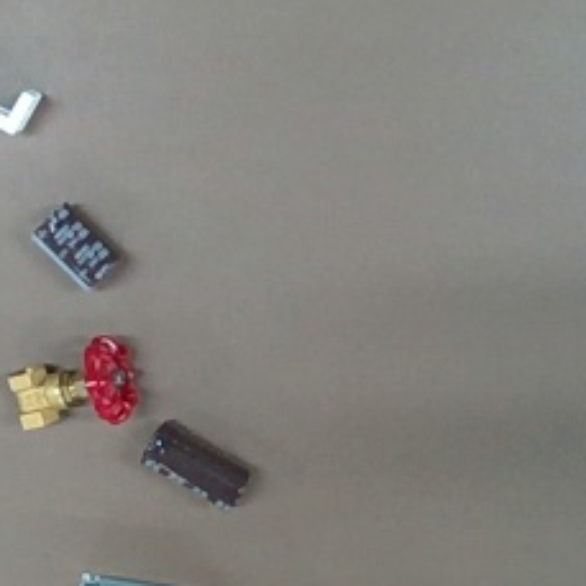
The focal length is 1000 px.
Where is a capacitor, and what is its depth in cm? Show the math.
Location: (200, 459)
Edge pixels: (152, 438), (245, 492)
Span in pixels = √((245 − 152)² + (492 − 438)²) = 108 px
Real span ≈ 6.4 cm
Depth = focal length × real span / span in pixels = 1000 × 6.4 / 108 = 59.3 cm
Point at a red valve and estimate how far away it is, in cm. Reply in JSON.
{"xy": [80, 382], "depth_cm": 59.1}
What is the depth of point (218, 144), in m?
0.588
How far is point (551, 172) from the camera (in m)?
0.582
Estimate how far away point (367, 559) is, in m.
0.619
